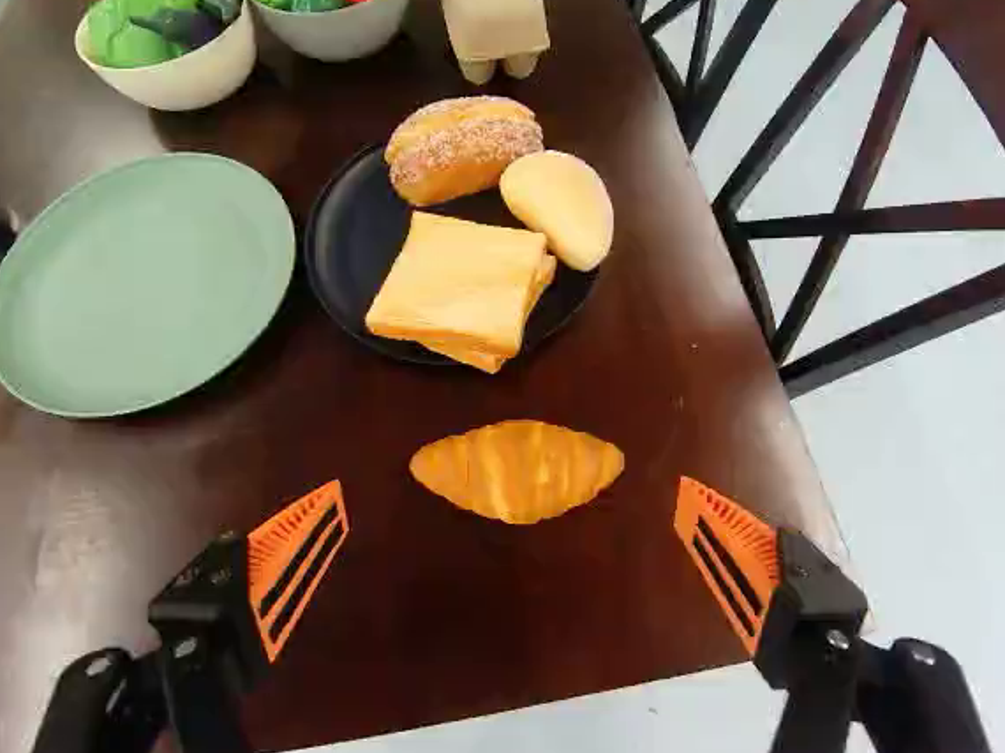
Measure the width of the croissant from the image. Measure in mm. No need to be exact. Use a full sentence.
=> The croissant has a width of 67 millimeters.
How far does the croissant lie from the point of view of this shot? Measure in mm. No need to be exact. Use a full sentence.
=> The camera sees the croissant at a depth of 262 millimeters.
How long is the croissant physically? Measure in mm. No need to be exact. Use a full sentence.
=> The longest measurement of the croissant is around 140 millimeters.
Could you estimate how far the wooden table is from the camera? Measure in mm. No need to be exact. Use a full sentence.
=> The z-distance from the camera to the wooden table is 264 millimeters.
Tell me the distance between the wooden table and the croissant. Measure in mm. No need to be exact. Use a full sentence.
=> The wooden table and the croissant are 129 millimeters apart.
